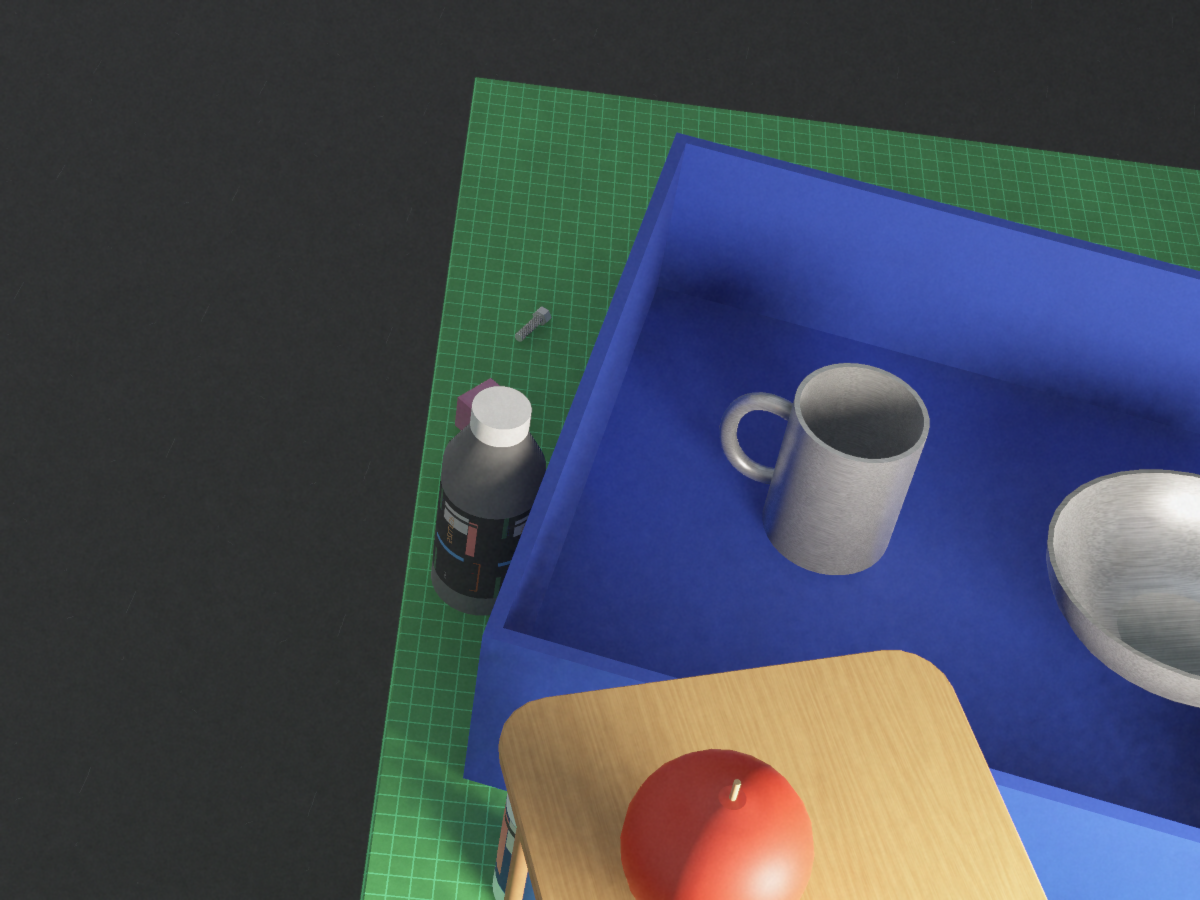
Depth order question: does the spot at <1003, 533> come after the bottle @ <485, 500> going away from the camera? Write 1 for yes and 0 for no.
1
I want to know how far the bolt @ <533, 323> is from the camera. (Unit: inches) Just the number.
49.0
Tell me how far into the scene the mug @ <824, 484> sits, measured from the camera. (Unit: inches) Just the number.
43.0
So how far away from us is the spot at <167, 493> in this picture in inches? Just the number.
86.7
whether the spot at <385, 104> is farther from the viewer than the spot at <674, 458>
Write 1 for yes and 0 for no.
1
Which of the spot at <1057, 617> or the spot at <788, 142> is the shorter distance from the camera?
spot at <1057, 617>
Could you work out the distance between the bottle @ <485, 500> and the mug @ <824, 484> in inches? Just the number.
7.6
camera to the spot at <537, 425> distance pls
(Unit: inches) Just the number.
47.1
